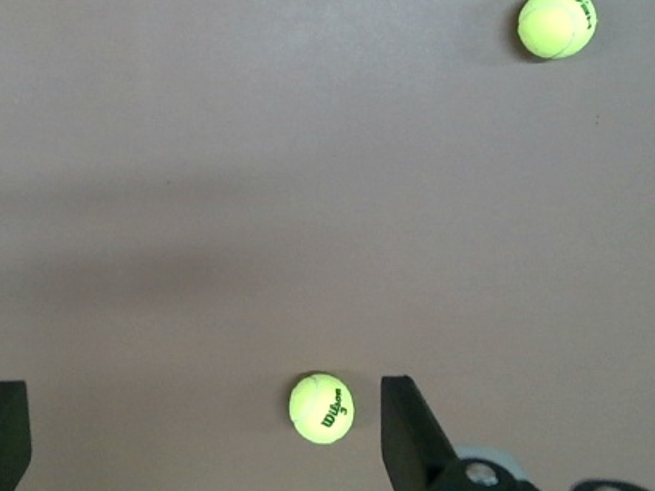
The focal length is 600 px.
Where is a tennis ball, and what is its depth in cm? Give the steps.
Pixel: (322, 409)
Edges: (322, 374), (322, 443)
Apparent size = 443 - 374 = 69 px
Real size ≈ 6.9 cm
Depth = focal length · real size / apparent size = 600 · 6.9 / 69 = 60.0 cm
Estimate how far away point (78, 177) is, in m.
0.642
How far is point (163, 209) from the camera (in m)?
0.644
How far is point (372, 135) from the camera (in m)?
0.623
